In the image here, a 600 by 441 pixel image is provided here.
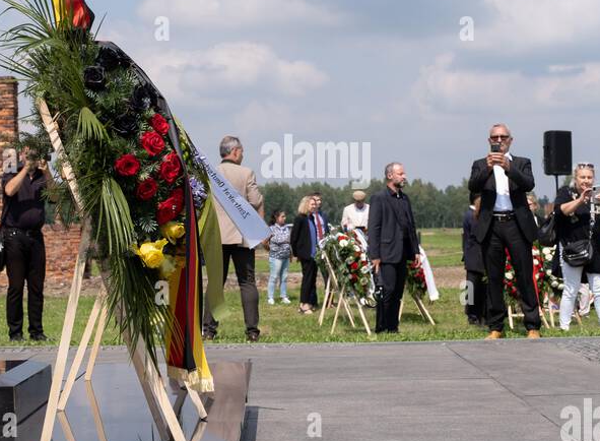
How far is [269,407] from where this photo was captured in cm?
735

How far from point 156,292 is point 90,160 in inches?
22.6

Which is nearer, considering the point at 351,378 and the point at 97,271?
the point at 97,271

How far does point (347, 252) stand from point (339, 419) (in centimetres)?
824

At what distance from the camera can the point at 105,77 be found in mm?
4482

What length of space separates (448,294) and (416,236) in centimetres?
931

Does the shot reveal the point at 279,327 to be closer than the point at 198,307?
No

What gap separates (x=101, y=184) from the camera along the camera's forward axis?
4.44m

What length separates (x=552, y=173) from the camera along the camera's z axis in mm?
15303

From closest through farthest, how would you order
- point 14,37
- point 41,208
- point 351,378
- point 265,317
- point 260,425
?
point 14,37, point 260,425, point 351,378, point 41,208, point 265,317

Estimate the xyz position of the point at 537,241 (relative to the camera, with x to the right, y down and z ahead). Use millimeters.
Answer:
(2839, 248, 13896)

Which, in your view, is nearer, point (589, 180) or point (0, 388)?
point (0, 388)

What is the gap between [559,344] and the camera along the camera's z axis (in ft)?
35.1

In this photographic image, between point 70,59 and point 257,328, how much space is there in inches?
331

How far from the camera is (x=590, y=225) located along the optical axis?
13.8 meters

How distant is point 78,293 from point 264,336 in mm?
9439

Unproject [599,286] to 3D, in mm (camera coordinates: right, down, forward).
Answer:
(3631, 794, 14093)

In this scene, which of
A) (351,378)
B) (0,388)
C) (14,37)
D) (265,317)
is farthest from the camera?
(265,317)

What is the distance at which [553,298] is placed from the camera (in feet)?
51.2

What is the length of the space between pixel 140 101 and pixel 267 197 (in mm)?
39939

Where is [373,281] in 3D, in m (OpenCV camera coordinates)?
(0.93, 0.78, 14.75)

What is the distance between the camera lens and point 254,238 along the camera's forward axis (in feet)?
17.8

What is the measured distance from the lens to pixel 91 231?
444cm
